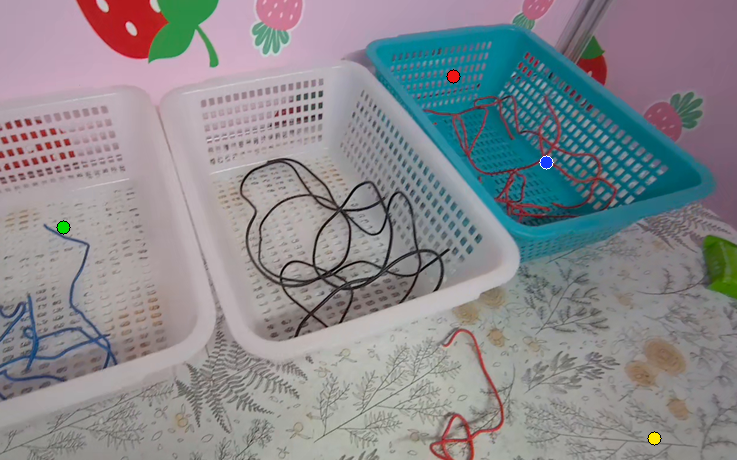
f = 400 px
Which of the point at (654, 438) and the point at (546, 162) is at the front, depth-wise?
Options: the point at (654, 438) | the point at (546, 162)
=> the point at (654, 438)
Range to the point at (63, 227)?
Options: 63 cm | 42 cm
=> 42 cm
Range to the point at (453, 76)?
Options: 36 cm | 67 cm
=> 67 cm
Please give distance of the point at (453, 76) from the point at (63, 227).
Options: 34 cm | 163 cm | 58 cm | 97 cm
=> 58 cm
